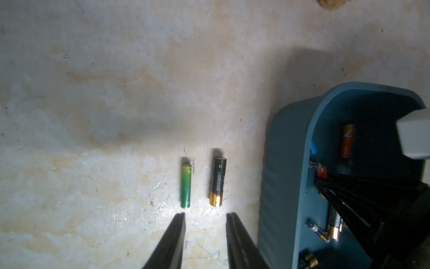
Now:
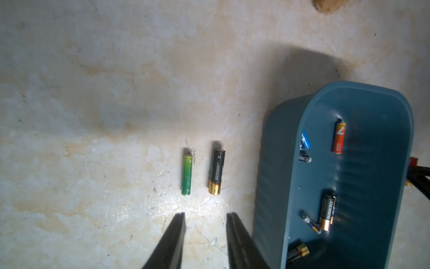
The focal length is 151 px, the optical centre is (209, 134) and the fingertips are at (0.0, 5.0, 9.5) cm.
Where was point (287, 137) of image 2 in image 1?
[295, 142]
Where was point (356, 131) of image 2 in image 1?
[365, 133]
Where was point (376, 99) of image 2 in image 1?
[389, 100]
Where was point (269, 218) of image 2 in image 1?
[276, 230]
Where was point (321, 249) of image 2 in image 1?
[330, 258]
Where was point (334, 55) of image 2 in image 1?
[340, 54]
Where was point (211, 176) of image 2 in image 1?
[211, 186]
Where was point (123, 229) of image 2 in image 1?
[118, 246]
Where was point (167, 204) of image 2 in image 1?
[165, 218]
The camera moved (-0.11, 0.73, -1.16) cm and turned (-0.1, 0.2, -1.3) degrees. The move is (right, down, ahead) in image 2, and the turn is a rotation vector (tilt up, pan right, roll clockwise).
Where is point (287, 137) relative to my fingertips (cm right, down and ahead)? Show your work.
In image 1: (295, 142)
Lens distortion: small
Corrected for the turn = (295, 142) rotated by (0.1, -0.2, 1.3) degrees = (294, 144)
Parallax in x = 294 - 287 = 7 px, too small to triangulate
Estimated depth ≈ 14.1 cm
Right of the camera = (x - centre x) × depth / focal length = (287 - 209) × 14.1 / 151 = 7.3 cm
Down from the camera = (y - centre y) × depth / focal length = (137 - 134) × 14.1 / 151 = 0.3 cm
From the fingertips = (right, down, depth) - fingertips = (7.3, 0.3, 14.1) - (0.0, 5.0, 9.5) = (7.3, -4.7, 4.6) cm
If I closed now, would that point be between the fingertips? no
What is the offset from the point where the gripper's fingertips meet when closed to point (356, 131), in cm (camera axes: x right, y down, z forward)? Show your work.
In image 1: (365, 133)
Lens distortion: small
Corrected for the turn = (365, 133) rotated by (0.1, -0.2, 1.3) degrees = (364, 136)
Parallax in x = 364 - 356 = 8 px, too small to triangulate
Estimated depth ≈ 21.6 cm
Right of the camera ≈ 21.2 cm
Down from the camera ≈ -0.4 cm
From the fingertips = (right, down, depth) - fingertips = (21.2, -0.4, 21.6) - (0.0, 5.0, 9.5) = (21.2, -5.4, 12.1) cm
If I closed now, would that point be between the fingertips? no
